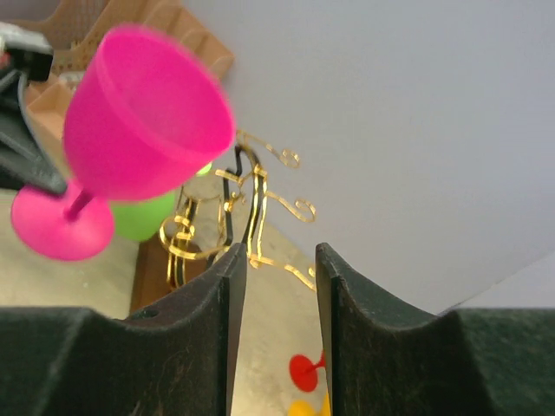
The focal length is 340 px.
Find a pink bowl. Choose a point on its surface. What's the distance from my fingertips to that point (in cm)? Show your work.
Where the fingertips would meet: at (280, 248), depth ≈ 15.0 cm
Pink bowl: at (149, 119), depth ≈ 21.0 cm
Forward = object depth − fingertip depth = 21.0 − 15.0 = 6.0 cm
Right of the fingertips ≈ -8.2 cm
Down from the fingertips ≈ -7.4 cm
Distance = √(forward² + right² + down²) = √(6.0² + (-8.2)² + (-7.4)²) = 12.6 cm
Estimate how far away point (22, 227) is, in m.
0.25
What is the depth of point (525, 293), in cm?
73.7
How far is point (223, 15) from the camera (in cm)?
75.8
